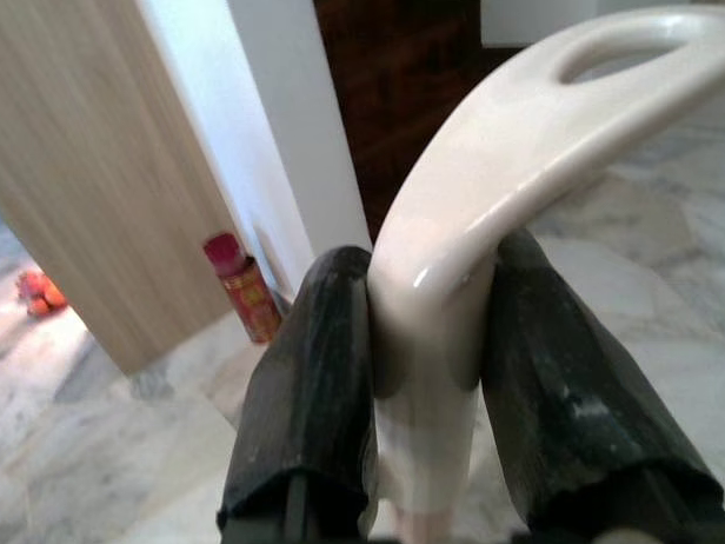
Which of these two is further from the camera: the spot at x=670, y=493, the spot at x=665, y=332? Tell me briefly.
Answer: Probably the spot at x=665, y=332.
Ranking the spot at x=226, y=279 and the spot at x=277, y=192 by distance from the camera, which comes out farther? Tell me briefly.
Answer: My answer is the spot at x=226, y=279.
Estimate the distance between the camera and the spot at x=66, y=197. Tell me briefly.
Answer: It's about 41.2 inches away.
How far does the camera sit from the spot at x=204, y=75? Tell me briefly.
Answer: Close to 36.3 inches.
From the camera, how far is the spot at x=52, y=484? Tell me briefly.
Answer: Roughly 41.8 inches.
What distance is there between the spot at x=204, y=75 and the spot at x=277, y=192? Tell me briefly.
Answer: About 10.3 inches, straight-line.
